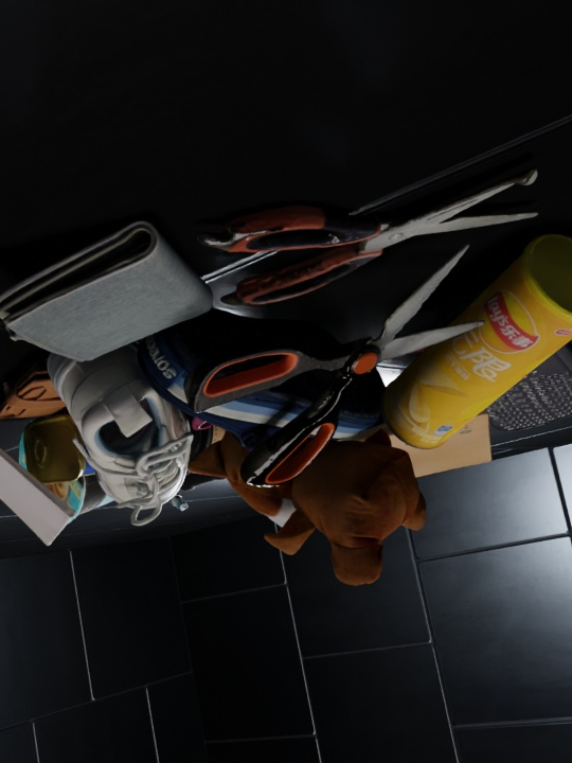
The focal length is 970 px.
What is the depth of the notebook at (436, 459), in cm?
96.9
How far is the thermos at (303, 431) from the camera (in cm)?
103.2
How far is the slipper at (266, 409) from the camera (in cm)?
74.2
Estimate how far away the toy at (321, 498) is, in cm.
83.5
